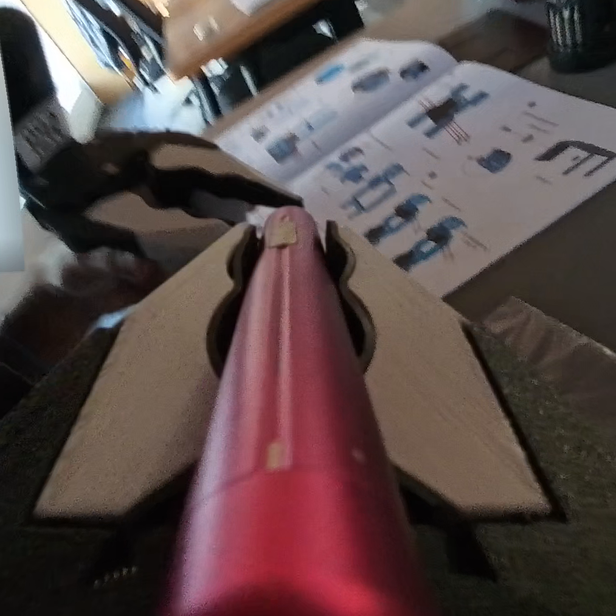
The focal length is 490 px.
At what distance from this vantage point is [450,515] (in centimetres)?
6.5

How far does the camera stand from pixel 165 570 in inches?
2.17

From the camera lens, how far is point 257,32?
0.92 m

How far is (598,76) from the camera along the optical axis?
34.2cm

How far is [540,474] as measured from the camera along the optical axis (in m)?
0.07

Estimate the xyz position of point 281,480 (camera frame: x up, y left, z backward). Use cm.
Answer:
(-1.6, 0.3, -4.8)

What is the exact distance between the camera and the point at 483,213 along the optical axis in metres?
0.31

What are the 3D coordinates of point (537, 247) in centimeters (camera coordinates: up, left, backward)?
(3.4, -12.6, -27.3)

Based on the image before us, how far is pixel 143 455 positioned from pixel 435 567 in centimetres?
4.1

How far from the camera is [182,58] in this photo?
37.94 inches

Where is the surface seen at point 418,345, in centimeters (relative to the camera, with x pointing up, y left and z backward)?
(-0.7, -2.0, -9.0)

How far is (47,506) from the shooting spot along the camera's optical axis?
65 millimetres

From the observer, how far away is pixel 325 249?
128 mm
